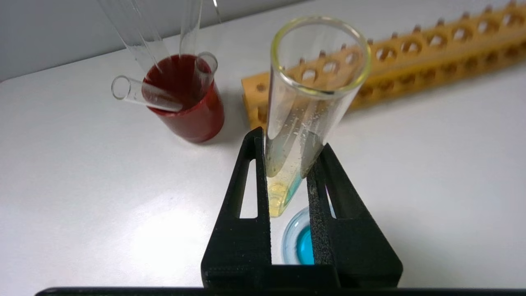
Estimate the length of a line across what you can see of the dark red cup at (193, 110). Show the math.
Real size ≈ 10.9 cm
Endpoints: (158, 64), (213, 136)
Size in the image = √((213 − 158)² + (136 − 64)²) = 91 px
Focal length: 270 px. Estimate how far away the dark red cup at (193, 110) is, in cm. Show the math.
Depth = focal length × real size / size in the image = 270 × 10.9 / 91 = 32.3 cm
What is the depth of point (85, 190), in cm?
35.2
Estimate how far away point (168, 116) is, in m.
0.279
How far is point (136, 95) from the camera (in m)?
0.207
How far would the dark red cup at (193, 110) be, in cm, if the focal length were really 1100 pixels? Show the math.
Depth = focal length × real size / size in the image = 1100 × 10.9 / 91 = 131.8 cm
